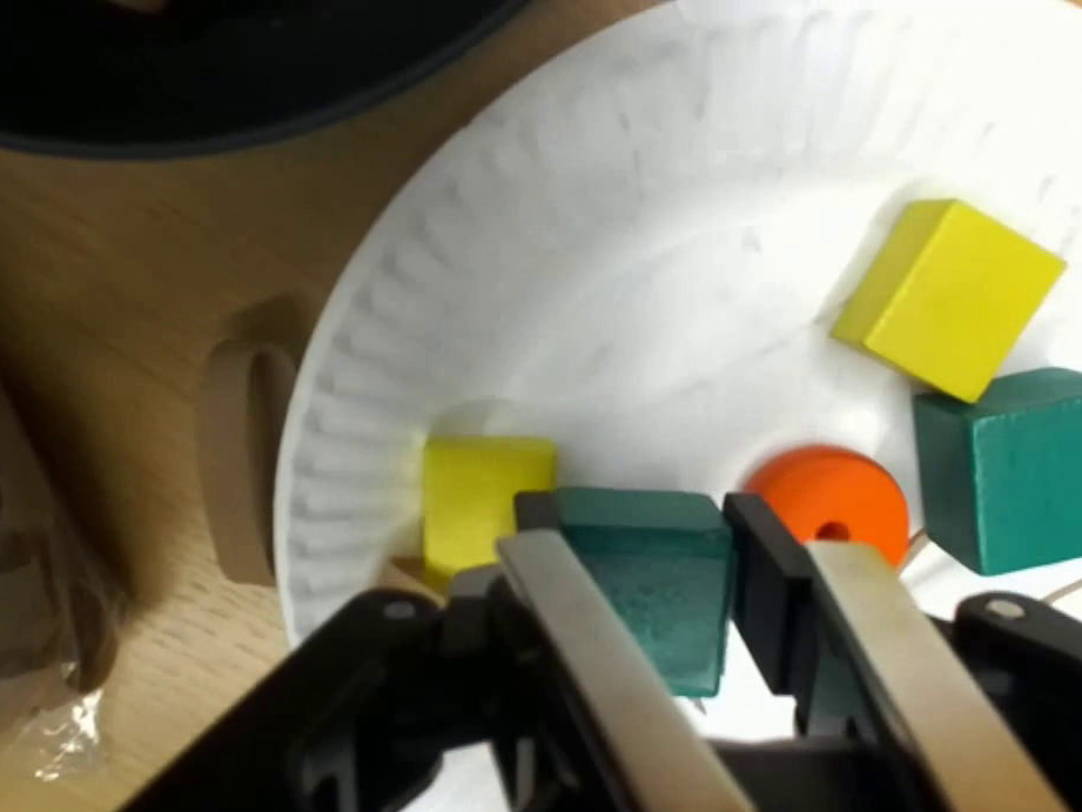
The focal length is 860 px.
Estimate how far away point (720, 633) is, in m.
0.156
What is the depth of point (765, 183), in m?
0.171
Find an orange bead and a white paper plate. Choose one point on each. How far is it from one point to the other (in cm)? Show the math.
Orange bead: at (822, 485), depth: about 18.1 cm
White paper plate: at (624, 304), depth: about 18.1 cm
Gap across the image: about 5.6 cm
Depth gap = 18.1 - 18.1 = 0.0 cm
Total distance = sqrt(gap across the image^2 + depth gap^2) = sqrt(5.6^2 + 0.0^2) = 5.6 cm
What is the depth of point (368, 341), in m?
0.169
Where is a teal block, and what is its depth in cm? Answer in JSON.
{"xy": [652, 612], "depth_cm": 15.5}
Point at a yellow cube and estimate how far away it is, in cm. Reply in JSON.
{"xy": [482, 492], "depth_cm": 17.7}
